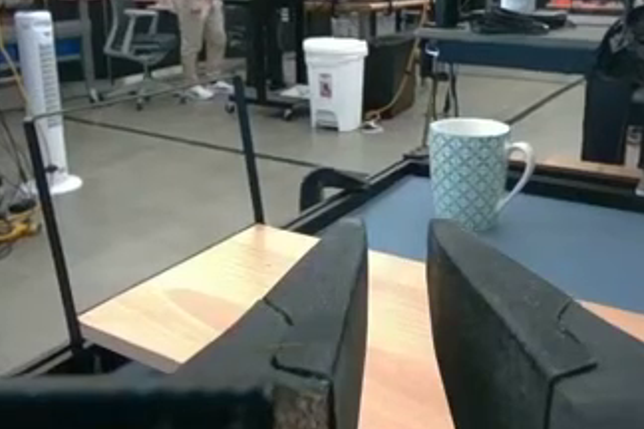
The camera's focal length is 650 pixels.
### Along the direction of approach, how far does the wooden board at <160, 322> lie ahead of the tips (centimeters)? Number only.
25.8

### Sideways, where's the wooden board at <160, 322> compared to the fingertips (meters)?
left by 0.129

